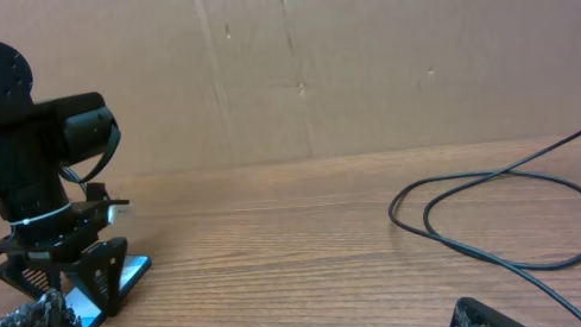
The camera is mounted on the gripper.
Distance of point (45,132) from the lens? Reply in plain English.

Around 347 mm.

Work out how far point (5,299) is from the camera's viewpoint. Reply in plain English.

About 459 mm.

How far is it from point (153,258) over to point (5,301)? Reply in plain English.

Roughly 196 mm.

